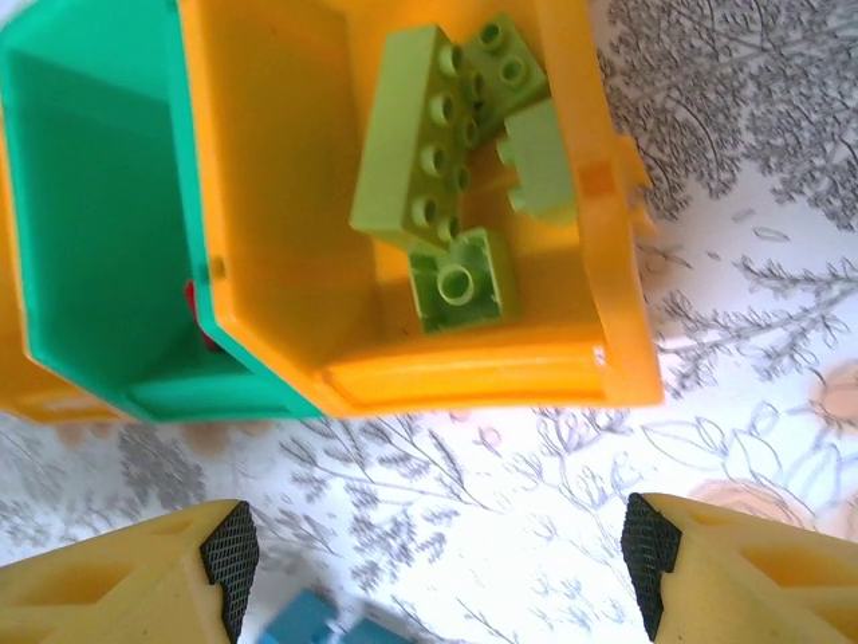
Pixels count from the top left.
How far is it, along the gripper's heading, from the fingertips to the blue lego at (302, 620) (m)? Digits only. 0.091
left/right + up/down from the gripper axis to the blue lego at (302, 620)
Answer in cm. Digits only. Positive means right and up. [-6.1, -15.6]
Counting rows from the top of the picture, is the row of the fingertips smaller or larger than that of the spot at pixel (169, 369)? larger
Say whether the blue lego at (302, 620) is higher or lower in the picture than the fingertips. lower
